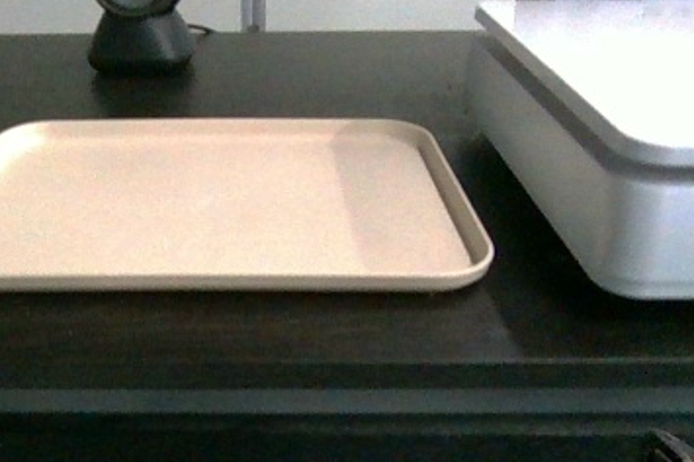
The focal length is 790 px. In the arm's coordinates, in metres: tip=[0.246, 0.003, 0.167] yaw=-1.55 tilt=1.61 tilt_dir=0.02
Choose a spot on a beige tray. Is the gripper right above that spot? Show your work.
Beige tray: pixel (198, 204)
Going straight down, the gripper lands: below the picture
Gap right in the picture: about -0.034 m
Gap up in the picture: about 0.365 m
Picture right, in the arm's axes = (cos(yaw), sin(yaw)) = (cos(-1.55), sin(-1.55)) = (0.021, -1.000)
Picture up, in the arm's axes = (-sin(yaw), cos(yaw)) = (1.000, 0.021)
Move = gap right * picture right + gap up * picture up = -0.034 * (0.021, -1.000) + 0.365 * (1.000, 0.021) = (0.364, 0.042) m
New position = tip + move = (0.246, 0.003) + (0.364, 0.042) = (0.610, 0.045) m
Distance to move = sqrt(0.364^2 + 0.042^2) = 0.366 m
Lined up (within 0.02 m)? 0.366 >= 0.02, so no
